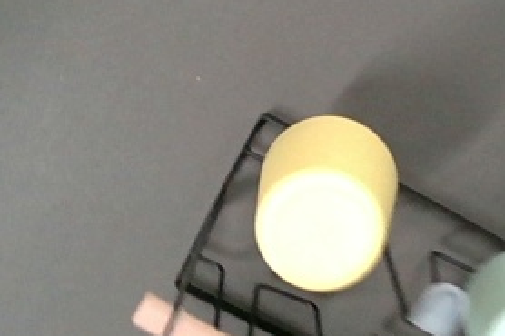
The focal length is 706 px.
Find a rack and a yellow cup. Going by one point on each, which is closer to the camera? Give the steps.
Rack: at (218, 258), depth ≈ 46.9 cm
Yellow cup: at (326, 208), depth ≈ 29.9 cm
Comparison: 29.9 < 46.9
Answer: yellow cup
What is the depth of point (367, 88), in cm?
45.1
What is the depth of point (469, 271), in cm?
47.9
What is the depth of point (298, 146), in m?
0.327
